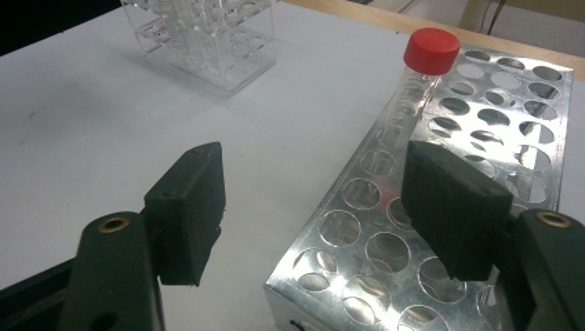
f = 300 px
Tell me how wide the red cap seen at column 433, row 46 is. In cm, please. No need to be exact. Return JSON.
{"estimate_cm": 2}
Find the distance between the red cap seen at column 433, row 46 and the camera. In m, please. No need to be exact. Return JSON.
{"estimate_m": 0.12}
